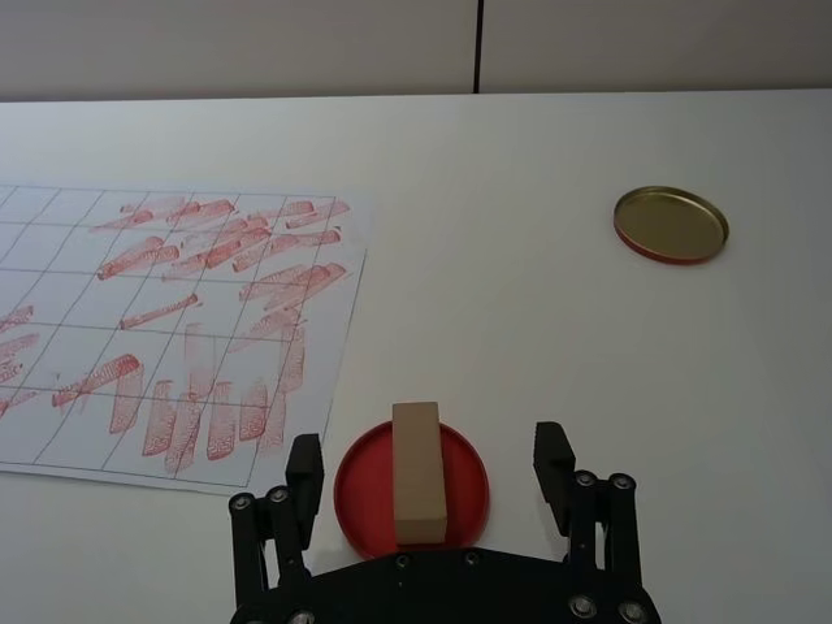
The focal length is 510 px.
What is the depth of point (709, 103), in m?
0.413
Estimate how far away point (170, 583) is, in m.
0.210
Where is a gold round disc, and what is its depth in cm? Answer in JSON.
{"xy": [672, 225], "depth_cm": 32.9}
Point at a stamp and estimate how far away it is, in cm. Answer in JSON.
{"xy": [416, 472], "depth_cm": 19.6}
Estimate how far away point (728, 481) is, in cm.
22.9
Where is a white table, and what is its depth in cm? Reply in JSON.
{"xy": [520, 299], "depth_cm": 29.8}
